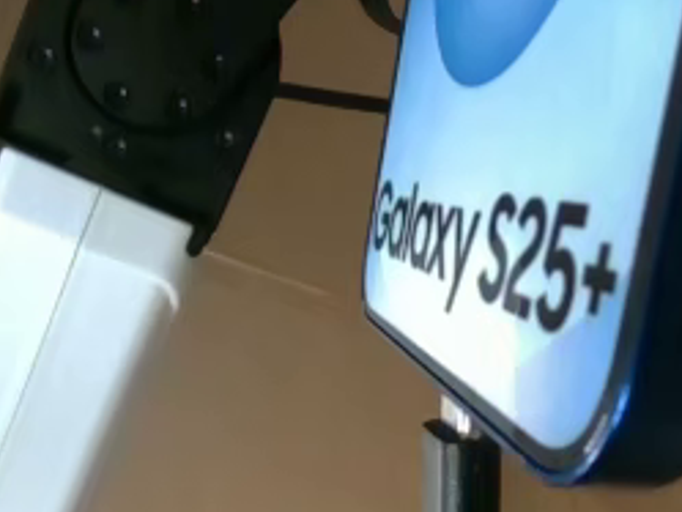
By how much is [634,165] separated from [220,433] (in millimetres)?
865

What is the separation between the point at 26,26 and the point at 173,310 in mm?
78

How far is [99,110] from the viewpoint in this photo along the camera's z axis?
0.230m

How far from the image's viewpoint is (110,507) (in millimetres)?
885

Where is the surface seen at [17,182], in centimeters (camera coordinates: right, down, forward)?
(-7.8, -1.7, 23.4)

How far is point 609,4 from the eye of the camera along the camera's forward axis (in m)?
0.061

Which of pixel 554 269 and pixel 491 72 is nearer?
pixel 554 269

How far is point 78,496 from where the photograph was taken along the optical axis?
0.257m

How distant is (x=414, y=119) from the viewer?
108 mm

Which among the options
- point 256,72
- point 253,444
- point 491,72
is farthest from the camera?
point 253,444

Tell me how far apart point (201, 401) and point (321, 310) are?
14.5cm

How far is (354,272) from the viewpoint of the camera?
2.909ft

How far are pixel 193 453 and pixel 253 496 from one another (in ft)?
0.247

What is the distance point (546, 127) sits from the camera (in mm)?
68

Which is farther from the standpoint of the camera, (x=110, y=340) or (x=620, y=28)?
(x=110, y=340)

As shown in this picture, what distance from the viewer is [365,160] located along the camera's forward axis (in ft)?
2.886

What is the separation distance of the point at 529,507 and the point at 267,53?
0.595 meters

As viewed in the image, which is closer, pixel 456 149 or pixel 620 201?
pixel 620 201

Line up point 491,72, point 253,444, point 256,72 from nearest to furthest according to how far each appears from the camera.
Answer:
point 491,72 → point 256,72 → point 253,444

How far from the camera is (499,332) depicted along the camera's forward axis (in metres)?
0.070

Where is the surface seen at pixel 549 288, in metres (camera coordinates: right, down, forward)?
(0.015, 0.002, 0.063)

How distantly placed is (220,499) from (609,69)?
88.5 centimetres

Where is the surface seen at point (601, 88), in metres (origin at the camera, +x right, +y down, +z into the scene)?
(0.018, -0.011, 0.060)
